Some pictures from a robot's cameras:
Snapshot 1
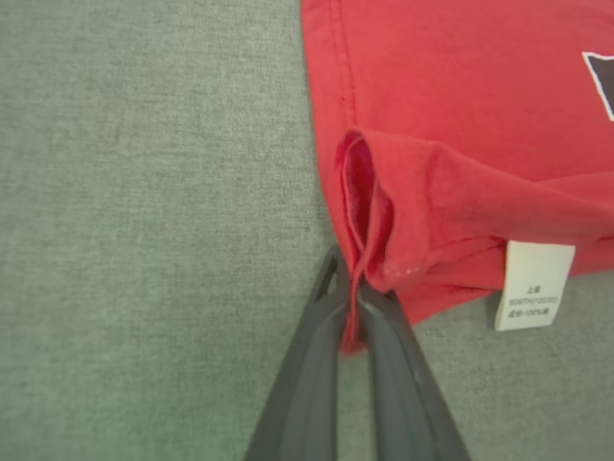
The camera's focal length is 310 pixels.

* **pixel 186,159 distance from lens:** 10.9 centimeters
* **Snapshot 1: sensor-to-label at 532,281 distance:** 9.9 centimeters
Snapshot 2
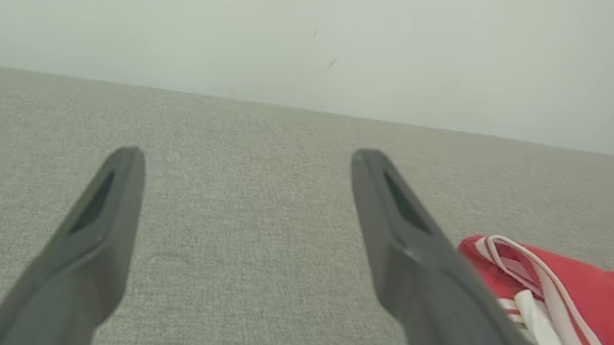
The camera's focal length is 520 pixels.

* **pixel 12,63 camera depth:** 58.3 centimeters
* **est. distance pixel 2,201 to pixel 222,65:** 42.1 centimeters
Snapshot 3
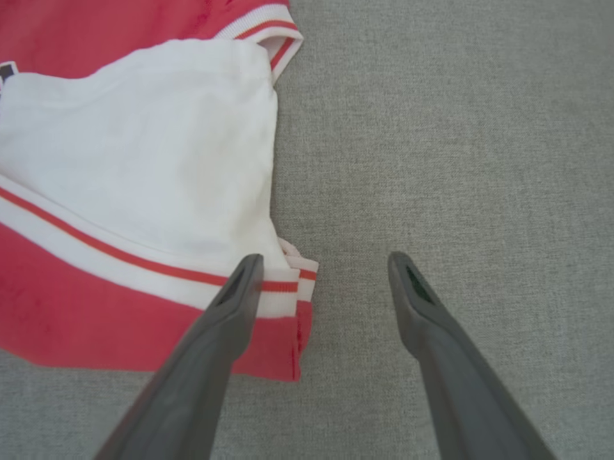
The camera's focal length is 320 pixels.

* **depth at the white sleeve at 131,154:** 14.8 centimeters
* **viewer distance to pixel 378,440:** 12.9 centimeters
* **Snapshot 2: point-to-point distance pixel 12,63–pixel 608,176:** 66.8 centimeters
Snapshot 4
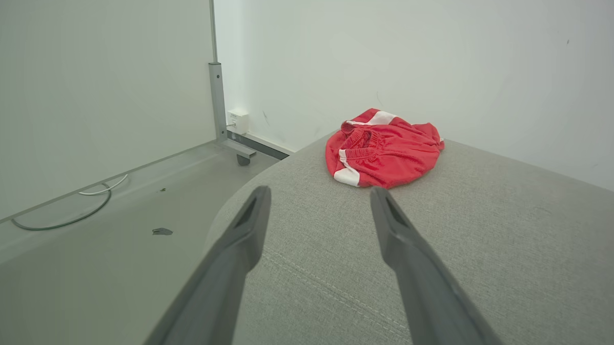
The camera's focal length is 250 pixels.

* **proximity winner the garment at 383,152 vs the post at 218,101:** the garment
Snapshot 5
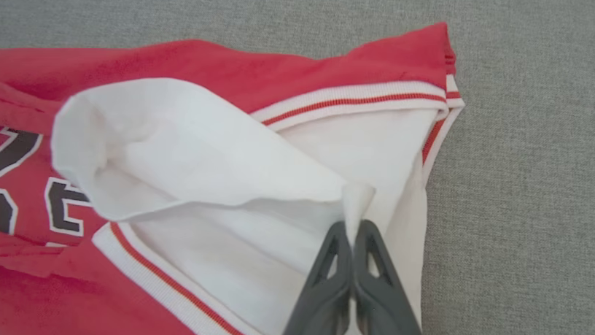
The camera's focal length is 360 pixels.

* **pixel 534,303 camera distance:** 14.1 centimeters
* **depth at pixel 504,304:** 14.4 centimeters
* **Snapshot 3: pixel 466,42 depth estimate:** 17.7 centimeters
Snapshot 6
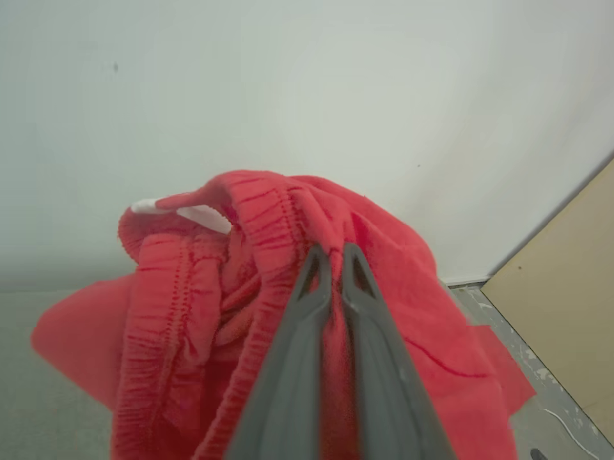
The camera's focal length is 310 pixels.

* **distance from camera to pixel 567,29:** 55.7 centimeters
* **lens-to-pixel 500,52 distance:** 54.8 centimeters
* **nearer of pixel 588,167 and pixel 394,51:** pixel 394,51
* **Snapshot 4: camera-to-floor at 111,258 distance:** 57.4 centimeters
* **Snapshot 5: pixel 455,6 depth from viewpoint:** 21.1 centimeters
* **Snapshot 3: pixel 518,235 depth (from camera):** 14.6 centimeters
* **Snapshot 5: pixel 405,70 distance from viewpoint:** 17.5 centimeters
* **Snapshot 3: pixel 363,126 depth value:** 16.2 centimeters
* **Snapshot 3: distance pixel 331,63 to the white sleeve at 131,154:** 11.0 centimeters
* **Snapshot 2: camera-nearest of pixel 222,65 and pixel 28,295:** pixel 28,295
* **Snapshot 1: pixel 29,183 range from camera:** 10.3 centimeters
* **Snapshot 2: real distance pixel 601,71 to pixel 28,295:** 87.2 centimeters
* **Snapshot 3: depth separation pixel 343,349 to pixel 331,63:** 3.6 centimeters
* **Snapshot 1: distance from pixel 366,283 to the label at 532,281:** 6.4 centimeters
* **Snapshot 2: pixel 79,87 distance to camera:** 42.5 centimeters
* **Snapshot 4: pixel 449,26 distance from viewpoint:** 62.8 centimeters
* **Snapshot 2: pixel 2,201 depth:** 26.6 centimeters
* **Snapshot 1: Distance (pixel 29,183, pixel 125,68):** 5.1 centimeters
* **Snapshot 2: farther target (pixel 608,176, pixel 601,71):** pixel 601,71
